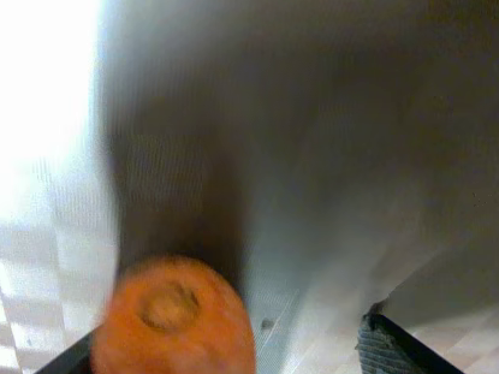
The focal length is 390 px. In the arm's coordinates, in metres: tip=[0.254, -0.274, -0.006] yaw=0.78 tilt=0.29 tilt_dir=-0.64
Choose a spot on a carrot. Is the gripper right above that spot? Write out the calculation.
Carrot: pixel (173, 345)
Where the gripper would land: (240, 325)
Gap right in the image ≈ -0.013 m
Gap up in the image ≈ 0.024 m (measured in the arm's xy plane; from this camera angle, the point appears below the landing spot)
Image right, in the arm's axes = (cos(yaw), sin(yaw)) = (cos(0.78), sin(0.78)) = (0.711, 0.703)
Image up, in the arm's axes = (-sin(yaw), cos(yaw)) = (-0.703, 0.711)
Move = gap right × image right + gap up × image up = -0.013 × (0.711, 0.703) + 0.024 × (-0.703, 0.711) = (-0.026, 0.008) m
Target = tip + move = (0.254, -0.274) + (-0.026, 0.008) = (0.228, -0.266) m
Length of the move = √((-0.026)² + 0.008²) = 0.027 m
Lined up (within 0.02 m)? 0.027 ≥ 0.02, so no
